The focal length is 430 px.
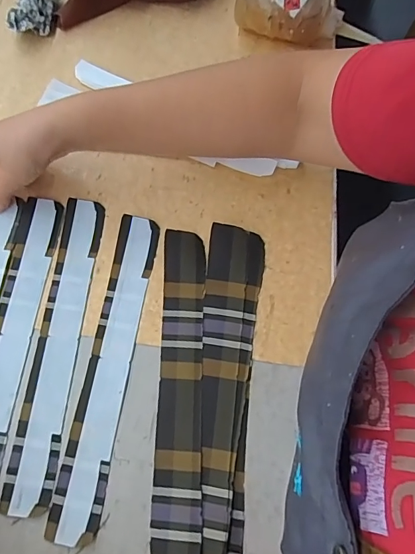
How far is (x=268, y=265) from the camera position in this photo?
0.392 meters

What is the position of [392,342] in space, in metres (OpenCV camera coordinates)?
(0.093, 0.032, 0.224)

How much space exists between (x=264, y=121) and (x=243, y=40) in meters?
0.220

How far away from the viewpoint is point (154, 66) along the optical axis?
465 mm

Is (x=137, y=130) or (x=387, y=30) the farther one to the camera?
(x=387, y=30)

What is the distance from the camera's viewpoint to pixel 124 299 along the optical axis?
0.374 meters

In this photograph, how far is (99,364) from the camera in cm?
35.5

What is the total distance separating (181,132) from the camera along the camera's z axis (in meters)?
0.339

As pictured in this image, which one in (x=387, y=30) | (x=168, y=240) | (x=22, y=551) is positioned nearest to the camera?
(x=22, y=551)

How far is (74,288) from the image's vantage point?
1.226ft

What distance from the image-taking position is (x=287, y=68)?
315 millimetres

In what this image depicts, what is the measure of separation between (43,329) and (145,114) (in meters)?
0.198

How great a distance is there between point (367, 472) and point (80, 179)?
1.140 feet

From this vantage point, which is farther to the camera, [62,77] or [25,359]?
[62,77]

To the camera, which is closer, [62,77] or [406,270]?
[406,270]

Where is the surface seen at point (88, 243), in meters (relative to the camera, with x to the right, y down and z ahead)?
(-0.111, -0.032, 0.388)

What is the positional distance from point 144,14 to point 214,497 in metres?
0.505

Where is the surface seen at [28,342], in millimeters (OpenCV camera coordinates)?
(-154, 54, 358)

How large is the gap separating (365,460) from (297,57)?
0.896ft

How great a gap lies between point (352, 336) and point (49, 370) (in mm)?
244

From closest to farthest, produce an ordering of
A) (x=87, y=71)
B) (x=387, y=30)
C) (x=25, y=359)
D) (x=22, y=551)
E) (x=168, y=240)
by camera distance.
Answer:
1. (x=22, y=551)
2. (x=25, y=359)
3. (x=168, y=240)
4. (x=87, y=71)
5. (x=387, y=30)

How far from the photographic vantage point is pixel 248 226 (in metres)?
0.406

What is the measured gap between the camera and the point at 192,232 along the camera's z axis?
0.401 meters
